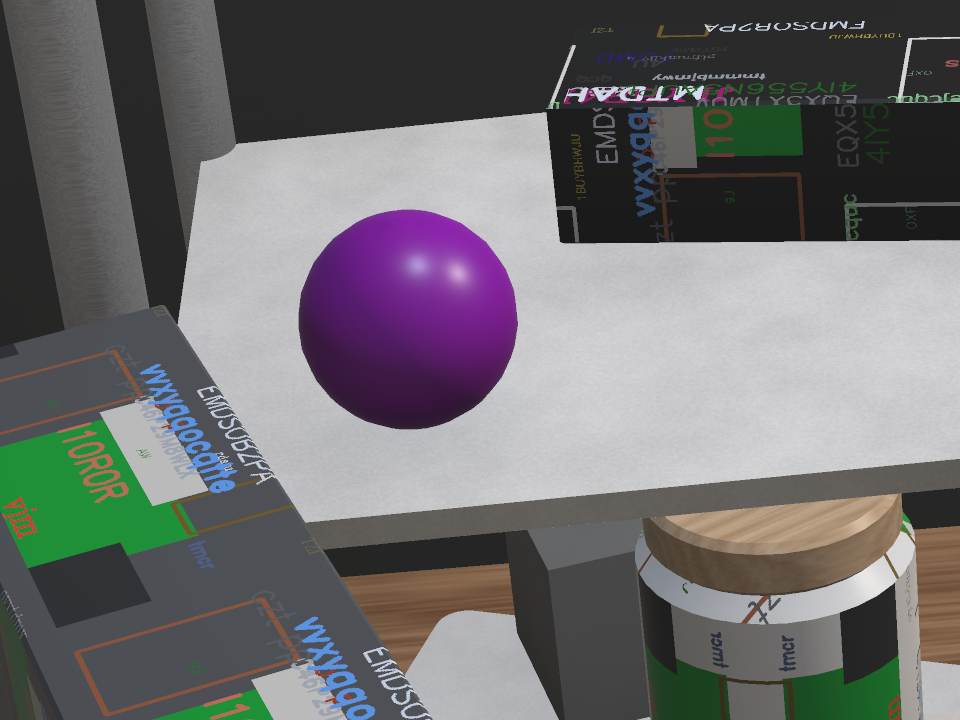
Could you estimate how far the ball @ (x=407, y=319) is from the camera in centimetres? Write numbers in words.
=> sixty-six centimetres
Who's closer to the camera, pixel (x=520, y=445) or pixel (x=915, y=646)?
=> pixel (x=520, y=445)
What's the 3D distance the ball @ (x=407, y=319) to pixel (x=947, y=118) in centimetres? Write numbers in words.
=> fourteen centimetres
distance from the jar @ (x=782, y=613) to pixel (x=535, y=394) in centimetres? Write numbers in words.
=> eleven centimetres
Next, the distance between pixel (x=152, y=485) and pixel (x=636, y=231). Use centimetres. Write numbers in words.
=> twenty-three centimetres
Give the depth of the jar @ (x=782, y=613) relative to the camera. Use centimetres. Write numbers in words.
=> seventy-seven centimetres
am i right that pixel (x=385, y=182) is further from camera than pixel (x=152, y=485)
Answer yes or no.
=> yes
